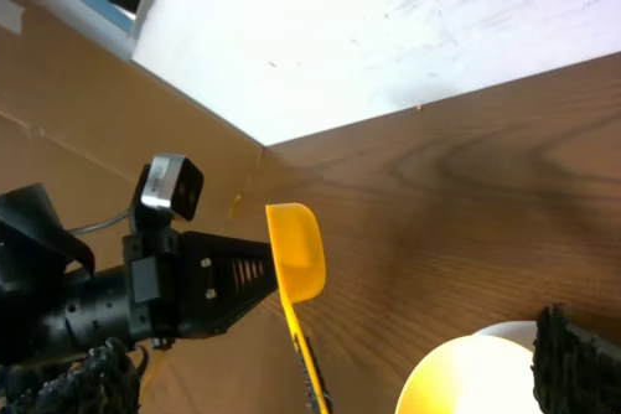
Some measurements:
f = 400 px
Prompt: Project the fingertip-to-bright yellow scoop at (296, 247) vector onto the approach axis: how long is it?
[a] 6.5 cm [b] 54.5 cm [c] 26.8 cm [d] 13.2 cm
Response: d

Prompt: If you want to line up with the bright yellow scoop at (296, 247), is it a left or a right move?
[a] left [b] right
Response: a

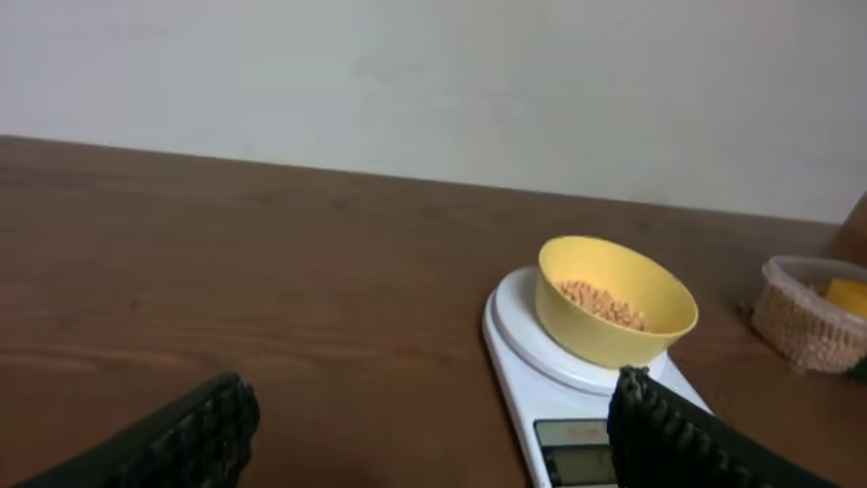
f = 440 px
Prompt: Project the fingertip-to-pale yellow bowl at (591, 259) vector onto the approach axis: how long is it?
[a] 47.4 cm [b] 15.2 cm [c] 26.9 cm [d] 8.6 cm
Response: c

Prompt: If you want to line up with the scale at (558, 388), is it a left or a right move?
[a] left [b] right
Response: b

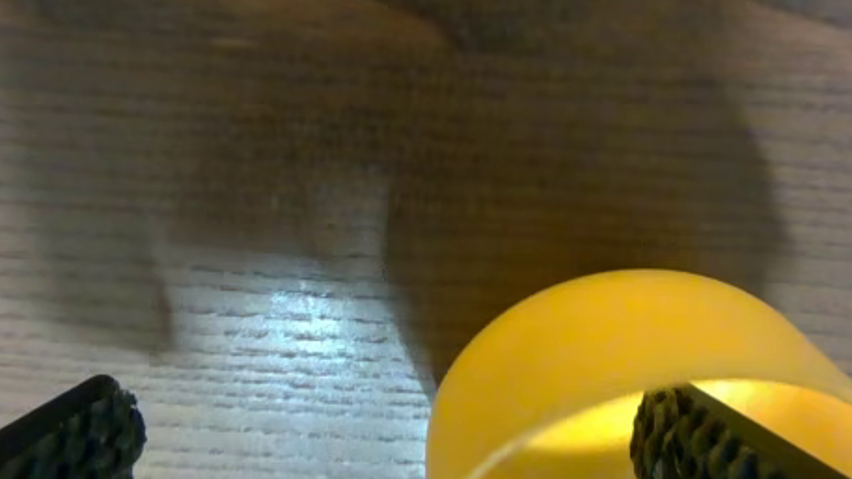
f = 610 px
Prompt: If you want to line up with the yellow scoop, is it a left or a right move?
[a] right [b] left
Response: a

